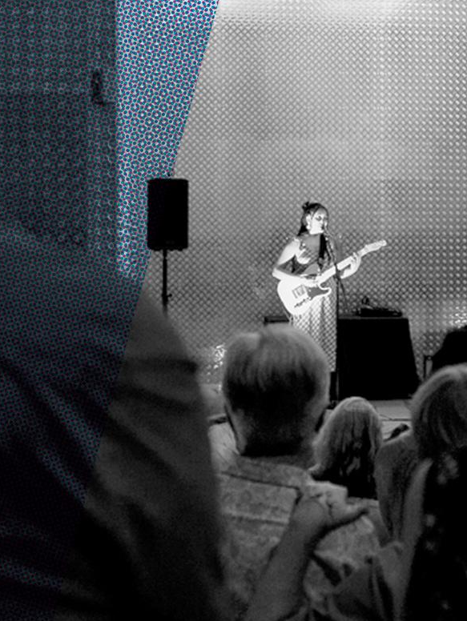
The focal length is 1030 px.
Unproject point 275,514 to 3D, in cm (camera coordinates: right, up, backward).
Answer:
(6, -30, -154)

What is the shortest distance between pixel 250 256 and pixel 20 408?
776 centimetres

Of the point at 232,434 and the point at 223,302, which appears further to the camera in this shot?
the point at 223,302

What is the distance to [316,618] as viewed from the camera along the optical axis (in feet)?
4.62

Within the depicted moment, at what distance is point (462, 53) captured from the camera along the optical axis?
27.1 ft

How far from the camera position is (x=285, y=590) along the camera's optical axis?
1.42 m

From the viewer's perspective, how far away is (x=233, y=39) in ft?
26.8

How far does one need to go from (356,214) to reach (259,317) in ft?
3.74

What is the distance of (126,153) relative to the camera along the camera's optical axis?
1.05 metres

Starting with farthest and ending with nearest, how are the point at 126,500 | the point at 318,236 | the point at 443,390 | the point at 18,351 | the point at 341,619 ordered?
the point at 318,236
the point at 443,390
the point at 341,619
the point at 126,500
the point at 18,351

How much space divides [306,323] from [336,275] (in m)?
0.47

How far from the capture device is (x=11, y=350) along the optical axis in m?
0.39

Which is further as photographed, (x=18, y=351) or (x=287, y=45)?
(x=287, y=45)

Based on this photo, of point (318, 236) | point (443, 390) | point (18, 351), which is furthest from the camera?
point (318, 236)

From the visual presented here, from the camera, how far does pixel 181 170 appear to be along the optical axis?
8092 millimetres

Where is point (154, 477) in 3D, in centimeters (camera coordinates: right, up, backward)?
(-4, -7, -47)

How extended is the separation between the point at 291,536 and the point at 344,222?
6.89 meters

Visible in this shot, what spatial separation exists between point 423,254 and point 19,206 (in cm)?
794

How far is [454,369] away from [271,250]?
21.0 feet

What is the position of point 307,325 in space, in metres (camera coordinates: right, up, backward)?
(0.54, -0.11, -7.50)

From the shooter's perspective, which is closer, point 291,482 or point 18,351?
point 18,351

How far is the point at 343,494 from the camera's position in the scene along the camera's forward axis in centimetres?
154

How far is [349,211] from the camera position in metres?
8.22
